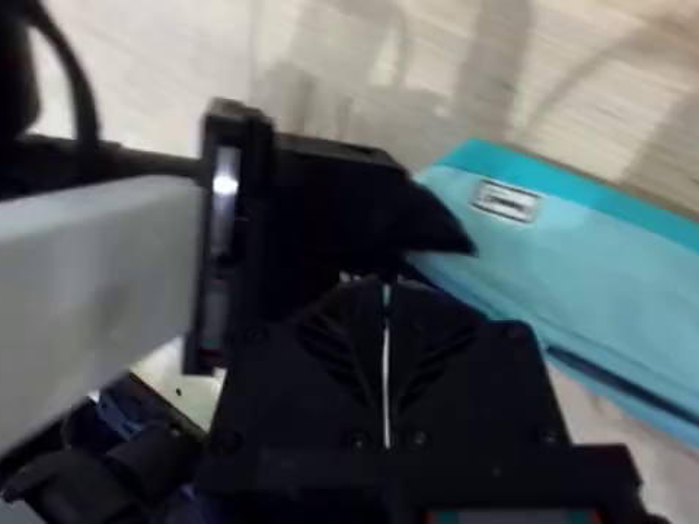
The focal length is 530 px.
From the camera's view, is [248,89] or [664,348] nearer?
[664,348]

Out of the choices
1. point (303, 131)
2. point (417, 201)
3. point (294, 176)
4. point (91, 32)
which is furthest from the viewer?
point (91, 32)

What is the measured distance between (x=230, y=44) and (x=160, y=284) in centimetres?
26.0

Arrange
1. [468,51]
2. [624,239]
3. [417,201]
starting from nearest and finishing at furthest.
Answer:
[417,201] → [624,239] → [468,51]

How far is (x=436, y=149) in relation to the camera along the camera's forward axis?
1.063ft

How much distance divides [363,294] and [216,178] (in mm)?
67

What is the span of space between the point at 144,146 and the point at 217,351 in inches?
11.46

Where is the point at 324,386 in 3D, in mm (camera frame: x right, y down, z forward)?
(-6, 30, 129)

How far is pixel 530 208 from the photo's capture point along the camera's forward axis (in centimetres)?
26.1

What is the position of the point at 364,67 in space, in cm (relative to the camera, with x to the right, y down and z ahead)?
(1.0, -12.3, 33.4)

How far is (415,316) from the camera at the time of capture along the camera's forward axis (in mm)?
153

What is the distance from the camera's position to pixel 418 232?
230mm

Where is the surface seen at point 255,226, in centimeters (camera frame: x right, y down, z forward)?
(-3.3, -1.3, 19.2)

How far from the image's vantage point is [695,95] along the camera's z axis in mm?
252

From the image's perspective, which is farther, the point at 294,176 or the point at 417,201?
the point at 417,201

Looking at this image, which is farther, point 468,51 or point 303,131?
point 303,131

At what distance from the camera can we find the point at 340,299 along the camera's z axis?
162 mm

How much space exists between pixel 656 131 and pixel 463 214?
108 mm

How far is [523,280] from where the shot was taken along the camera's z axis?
0.23 m

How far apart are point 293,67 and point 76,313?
26.3 centimetres

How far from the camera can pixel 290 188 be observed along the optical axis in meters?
0.20

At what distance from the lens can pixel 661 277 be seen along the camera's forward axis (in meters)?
0.23

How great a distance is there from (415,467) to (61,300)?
9.5 cm
